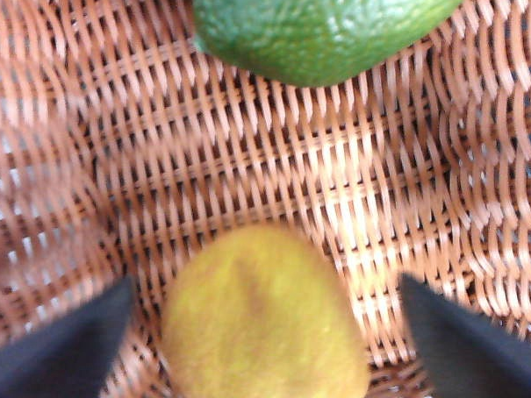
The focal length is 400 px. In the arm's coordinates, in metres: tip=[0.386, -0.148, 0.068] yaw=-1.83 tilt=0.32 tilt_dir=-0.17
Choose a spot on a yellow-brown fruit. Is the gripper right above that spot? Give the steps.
Yellow-brown fruit: at (261, 319)
Where the gripper would land: (271, 283)
Gap right in the image ~ -0.003 m
Gap up in the image ~ -0.005 m
Image right, in the arm's axes = (cos(yaw), sin(yaw)) = (cos(-1.83), sin(-1.83)) = (-0.256, -0.967)
Image up, in the arm's axes = (-sin(yaw), cos(yaw)) = (0.967, -0.256)
Move = gap right * image right + gap up * image up = -0.003 * (-0.256, -0.967) + (-0.005) * (0.967, -0.256) = (-0.004, 0.004) m
Goal = tip + move = (0.386, -0.148) + (-0.004, 0.004) = (0.382, -0.144) m
Length of the move = sqrt((-0.004)**2 + 0.004**2) = 0.006 m
Lined up (within 0.02 m)? 0.006 < 0.02, so yes
